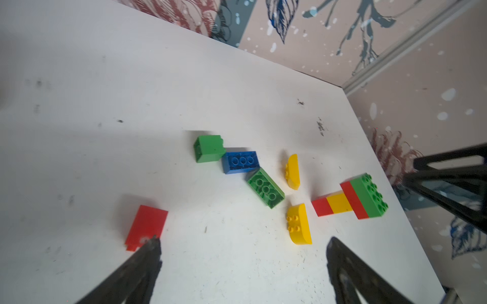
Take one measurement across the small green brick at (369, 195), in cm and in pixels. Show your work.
Actual span ~ 3.4 cm
Endpoints: (360, 201), (377, 191)
Span in pixels = sqrt((377 - 360)**2 + (201 - 191)**2) = 20 px
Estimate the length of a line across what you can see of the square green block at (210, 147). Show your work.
Actual span ~ 4.7 cm
Endpoints: (194, 149), (223, 146)
Span in pixels = sqrt((223 - 194)**2 + (149 - 146)**2) = 29 px
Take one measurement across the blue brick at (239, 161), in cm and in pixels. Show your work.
Actual span ~ 3.6 cm
Endpoints: (239, 152), (241, 172)
Span in pixels = sqrt((241 - 239)**2 + (172 - 152)**2) = 20 px
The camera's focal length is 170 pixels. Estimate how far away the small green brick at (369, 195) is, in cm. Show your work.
Depth = focal length * actual span / span in pixels = 170 * 3.4 / 20 = 28.9 cm
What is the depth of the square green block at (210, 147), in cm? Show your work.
Depth = focal length * actual span / span in pixels = 170 * 4.7 / 29 = 27.6 cm
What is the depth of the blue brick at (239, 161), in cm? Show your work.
Depth = focal length * actual span / span in pixels = 170 * 3.6 / 20 = 30.6 cm
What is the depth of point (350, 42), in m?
0.593
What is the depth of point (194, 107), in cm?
32.3
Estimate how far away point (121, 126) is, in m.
0.246
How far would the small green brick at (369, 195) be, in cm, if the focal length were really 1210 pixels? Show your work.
Depth = focal length * actual span / span in pixels = 1210 * 3.4 / 20 = 205.7 cm
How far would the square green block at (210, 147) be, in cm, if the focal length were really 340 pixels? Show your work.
Depth = focal length * actual span / span in pixels = 340 * 4.7 / 29 = 55.1 cm
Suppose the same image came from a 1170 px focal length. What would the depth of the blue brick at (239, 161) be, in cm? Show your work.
Depth = focal length * actual span / span in pixels = 1170 * 3.6 / 20 = 210.6 cm
